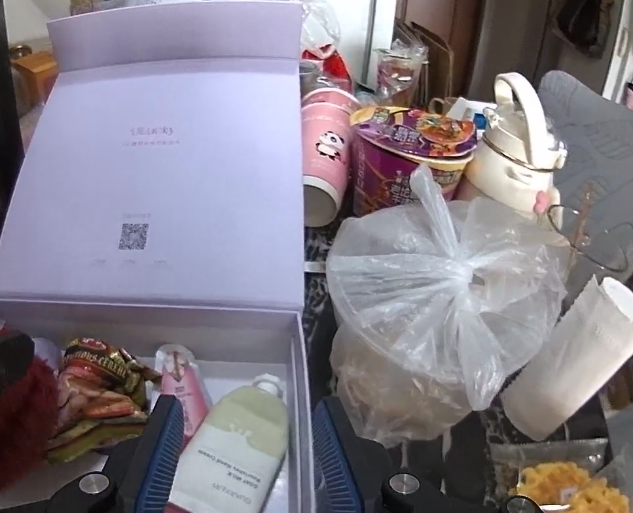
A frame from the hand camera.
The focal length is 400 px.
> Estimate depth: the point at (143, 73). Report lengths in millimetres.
Maybe 302mm.
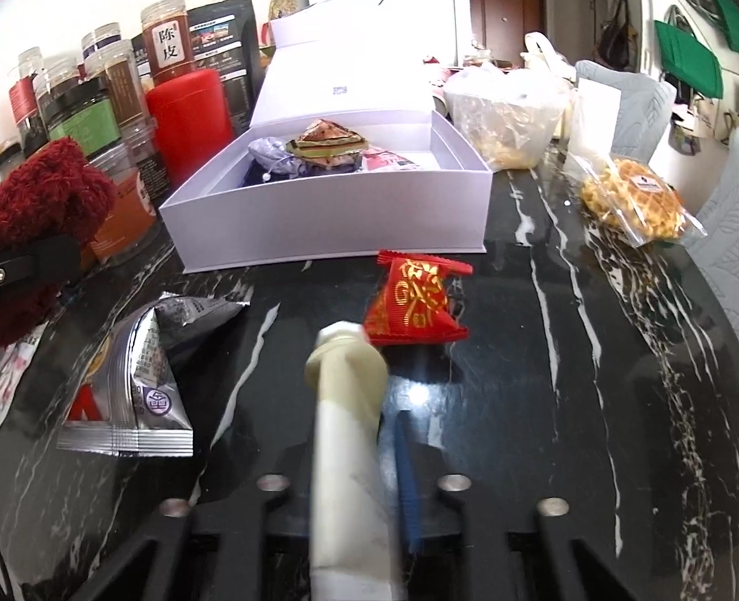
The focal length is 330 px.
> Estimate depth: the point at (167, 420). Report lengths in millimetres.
Maybe 104mm.
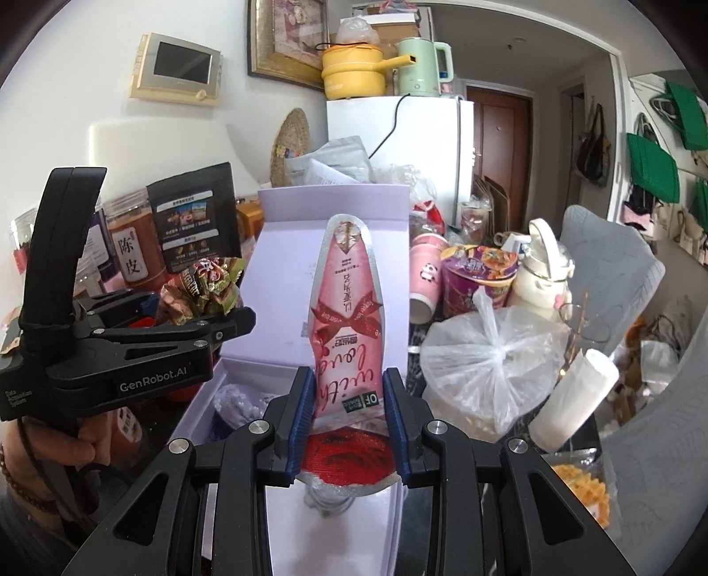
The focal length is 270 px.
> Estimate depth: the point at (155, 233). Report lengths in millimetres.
Maybe 249mm.
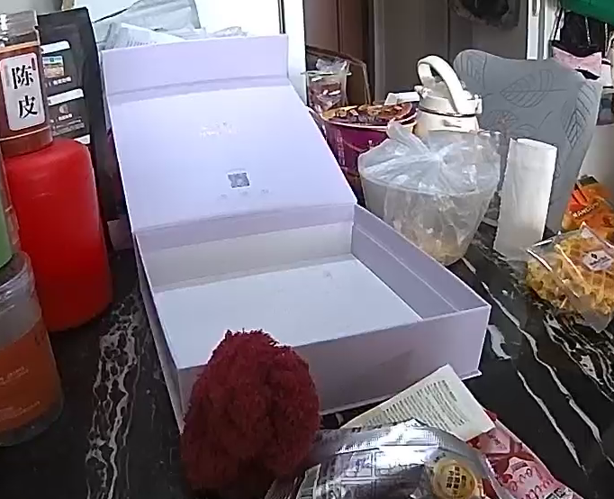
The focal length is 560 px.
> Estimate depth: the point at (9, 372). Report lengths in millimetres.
Maybe 296mm.
